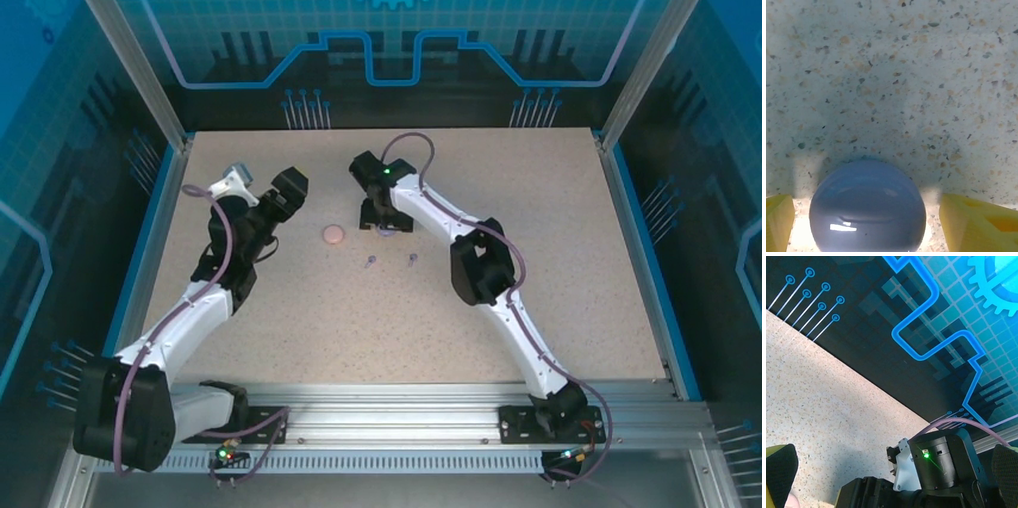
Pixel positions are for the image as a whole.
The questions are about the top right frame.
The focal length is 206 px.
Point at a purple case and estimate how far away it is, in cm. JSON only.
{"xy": [867, 217], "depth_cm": 7.8}
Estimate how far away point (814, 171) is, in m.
0.10
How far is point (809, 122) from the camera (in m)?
0.09
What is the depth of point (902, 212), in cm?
7.8
